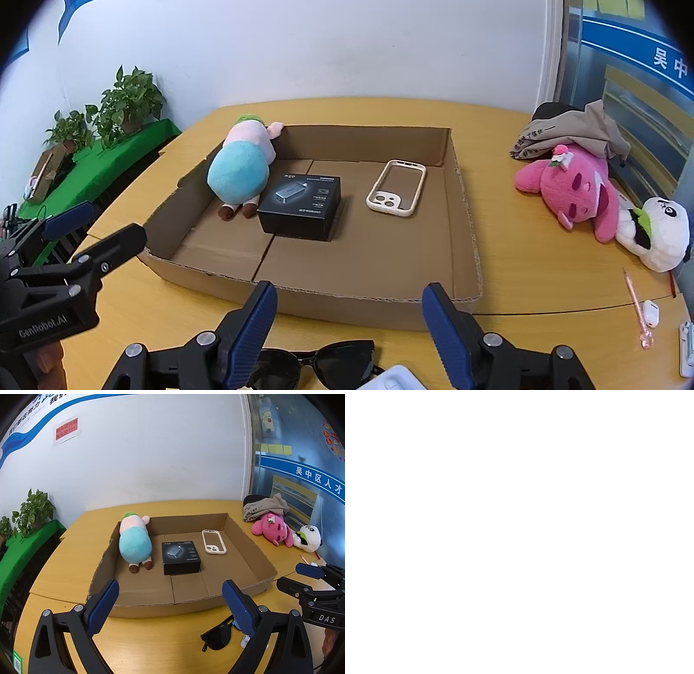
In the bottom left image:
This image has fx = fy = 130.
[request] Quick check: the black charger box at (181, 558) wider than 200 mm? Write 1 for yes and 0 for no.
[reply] 0
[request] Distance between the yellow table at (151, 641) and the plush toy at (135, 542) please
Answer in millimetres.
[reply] 258 mm
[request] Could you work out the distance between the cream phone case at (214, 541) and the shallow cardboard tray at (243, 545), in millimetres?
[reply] Roughly 113 mm.
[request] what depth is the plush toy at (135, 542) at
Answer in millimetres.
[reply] I'd say 359 mm.
